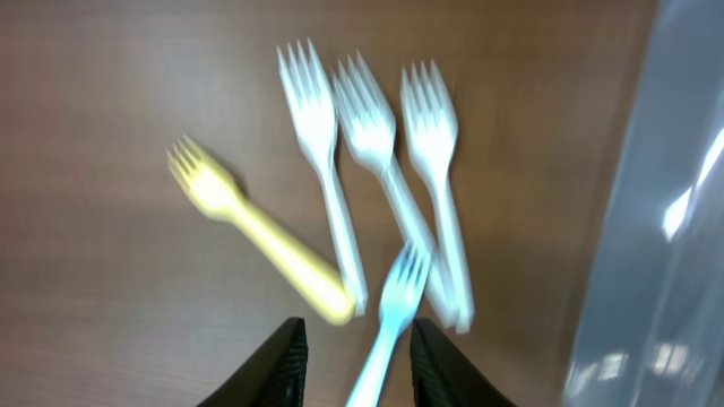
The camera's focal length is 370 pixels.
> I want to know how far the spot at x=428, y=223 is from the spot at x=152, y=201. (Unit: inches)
My estimate is 7.5 inches.
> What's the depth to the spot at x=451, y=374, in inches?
Looks like 2.5 inches.
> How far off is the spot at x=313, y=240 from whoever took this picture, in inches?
The spot at x=313, y=240 sits about 9.9 inches away.
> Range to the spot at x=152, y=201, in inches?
The depth is 10.0 inches.
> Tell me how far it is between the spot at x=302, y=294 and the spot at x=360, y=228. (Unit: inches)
roughly 2.5 inches
